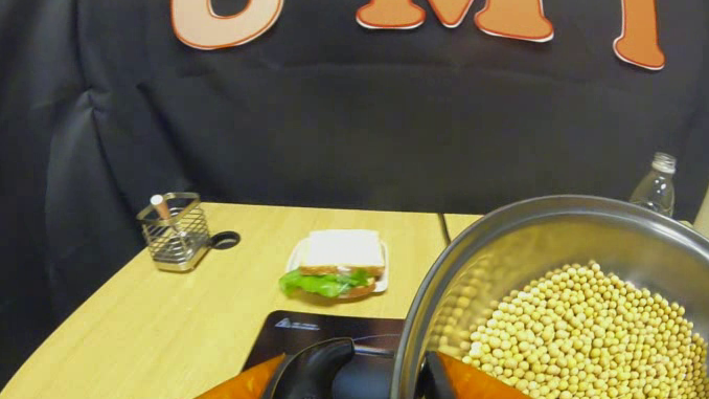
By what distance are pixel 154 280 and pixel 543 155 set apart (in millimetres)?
652

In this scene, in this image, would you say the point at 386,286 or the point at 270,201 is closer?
the point at 386,286

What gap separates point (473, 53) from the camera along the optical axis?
0.46 m

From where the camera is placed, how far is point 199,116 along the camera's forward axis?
22.28 inches

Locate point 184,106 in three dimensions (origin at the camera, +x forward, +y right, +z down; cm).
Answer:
(56.0, -32.4, -20.5)

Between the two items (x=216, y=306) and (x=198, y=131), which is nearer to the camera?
(x=216, y=306)

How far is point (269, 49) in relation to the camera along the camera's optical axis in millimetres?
495

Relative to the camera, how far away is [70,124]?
1.823 ft

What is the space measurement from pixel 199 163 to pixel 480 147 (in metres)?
0.53

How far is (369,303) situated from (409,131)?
32.9cm

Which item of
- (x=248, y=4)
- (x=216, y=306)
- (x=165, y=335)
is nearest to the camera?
(x=165, y=335)

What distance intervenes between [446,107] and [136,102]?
0.62 meters

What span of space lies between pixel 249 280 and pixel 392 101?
1.227ft

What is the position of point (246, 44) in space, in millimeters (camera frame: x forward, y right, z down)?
(491, -182, -299)

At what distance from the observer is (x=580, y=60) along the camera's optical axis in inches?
16.94

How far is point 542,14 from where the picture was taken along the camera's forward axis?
0.41m

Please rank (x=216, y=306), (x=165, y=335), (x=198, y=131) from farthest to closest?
1. (x=198, y=131)
2. (x=216, y=306)
3. (x=165, y=335)

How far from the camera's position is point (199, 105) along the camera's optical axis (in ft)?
1.82

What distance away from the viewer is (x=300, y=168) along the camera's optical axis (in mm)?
594

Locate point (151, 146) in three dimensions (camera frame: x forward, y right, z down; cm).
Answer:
(62.4, -44.1, -13.5)

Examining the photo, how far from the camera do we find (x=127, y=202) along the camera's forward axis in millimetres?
712

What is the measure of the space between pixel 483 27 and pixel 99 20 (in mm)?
825

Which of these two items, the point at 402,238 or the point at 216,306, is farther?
the point at 402,238
